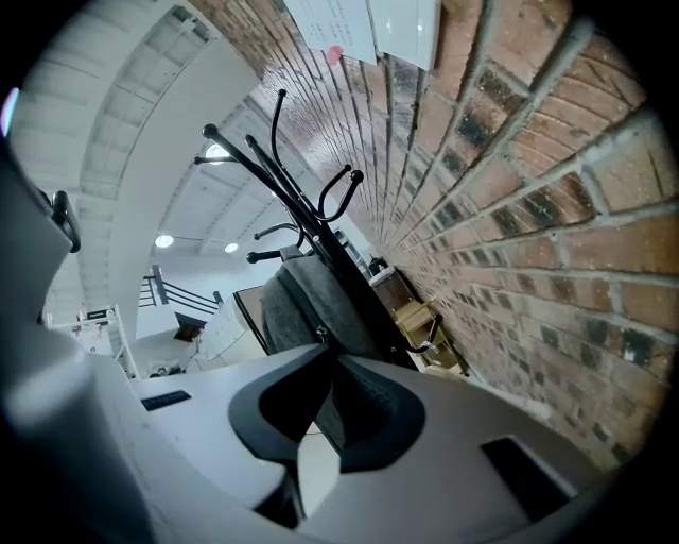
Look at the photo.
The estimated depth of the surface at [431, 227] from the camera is 47.7 cm.
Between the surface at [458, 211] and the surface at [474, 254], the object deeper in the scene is the surface at [474, 254].
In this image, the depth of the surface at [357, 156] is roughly 54.9 cm.
